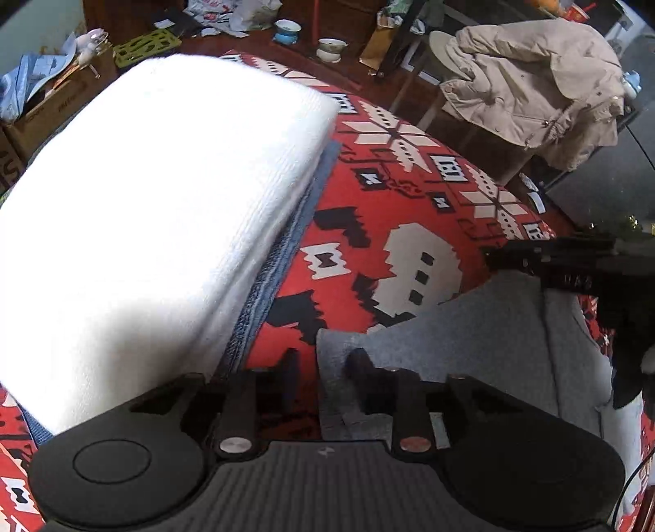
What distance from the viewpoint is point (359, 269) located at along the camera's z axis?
0.674 ft

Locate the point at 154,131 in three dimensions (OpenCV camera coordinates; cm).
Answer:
(-8.1, -7.2, 11.3)

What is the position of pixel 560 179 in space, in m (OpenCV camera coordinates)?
(1.098, -0.500, 1.056)

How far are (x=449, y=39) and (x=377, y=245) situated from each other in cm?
83.7

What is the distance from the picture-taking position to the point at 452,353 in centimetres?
19.8

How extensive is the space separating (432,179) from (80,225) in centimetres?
27.1

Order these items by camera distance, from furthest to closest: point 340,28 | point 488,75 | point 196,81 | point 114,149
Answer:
point 340,28 > point 488,75 > point 196,81 > point 114,149

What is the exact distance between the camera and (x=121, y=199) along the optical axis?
0.327 feet

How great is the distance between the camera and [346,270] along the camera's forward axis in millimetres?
202

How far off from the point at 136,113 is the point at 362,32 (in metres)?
1.415

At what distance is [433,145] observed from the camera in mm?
278

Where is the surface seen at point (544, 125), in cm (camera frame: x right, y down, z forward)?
(52.3, -38.5, 51.5)

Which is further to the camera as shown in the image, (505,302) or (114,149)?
(505,302)

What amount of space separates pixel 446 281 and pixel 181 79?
22.7 cm

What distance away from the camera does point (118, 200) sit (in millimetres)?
99

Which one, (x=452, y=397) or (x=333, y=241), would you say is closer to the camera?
(x=452, y=397)

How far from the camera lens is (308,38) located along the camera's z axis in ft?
3.507

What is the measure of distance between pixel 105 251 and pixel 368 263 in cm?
16.2

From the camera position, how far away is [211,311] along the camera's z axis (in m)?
0.113

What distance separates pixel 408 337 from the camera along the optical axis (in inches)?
7.57

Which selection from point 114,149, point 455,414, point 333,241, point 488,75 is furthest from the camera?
point 488,75

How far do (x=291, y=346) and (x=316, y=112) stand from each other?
0.134 metres

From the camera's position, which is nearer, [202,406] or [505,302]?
[202,406]
